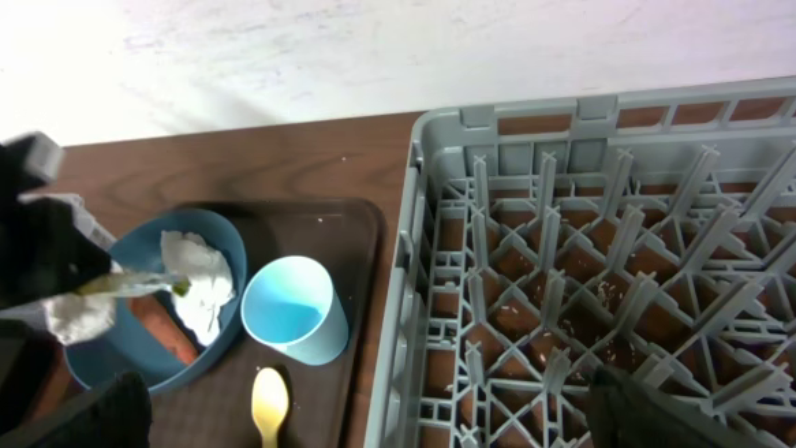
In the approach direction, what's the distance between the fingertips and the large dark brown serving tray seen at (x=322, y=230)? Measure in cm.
Around 37.4 centimeters forward.

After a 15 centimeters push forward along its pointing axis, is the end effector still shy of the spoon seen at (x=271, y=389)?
yes

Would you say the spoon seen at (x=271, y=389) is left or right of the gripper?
Hmm, left.

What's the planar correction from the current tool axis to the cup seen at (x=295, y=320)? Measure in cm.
The sideways and vertical offset from the gripper's axis to the cup seen at (x=295, y=320) is 6.0 centimeters left and 16.0 centimeters down.

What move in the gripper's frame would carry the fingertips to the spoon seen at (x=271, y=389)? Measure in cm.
Measured from the fingertips in the gripper's frame, the spoon seen at (x=271, y=389) lies 7.9 centimeters left, 20.8 centimeters down and 22.9 centimeters forward.

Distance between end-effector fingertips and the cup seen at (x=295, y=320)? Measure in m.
Distance is 0.316 meters.

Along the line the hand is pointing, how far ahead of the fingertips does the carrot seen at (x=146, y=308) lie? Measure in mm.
318 millimeters along the approach axis.

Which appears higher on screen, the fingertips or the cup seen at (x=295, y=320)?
In the shot, the cup seen at (x=295, y=320) appears higher than the fingertips.

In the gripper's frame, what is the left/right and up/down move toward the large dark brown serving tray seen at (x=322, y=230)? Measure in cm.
Move the gripper 4.2 centimeters left and 11.6 centimeters down.

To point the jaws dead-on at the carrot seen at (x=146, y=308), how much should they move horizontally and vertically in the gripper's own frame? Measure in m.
To line the gripper up with the carrot seen at (x=146, y=308) in its own frame, it should move 0.224 meters left and 0.181 meters down.

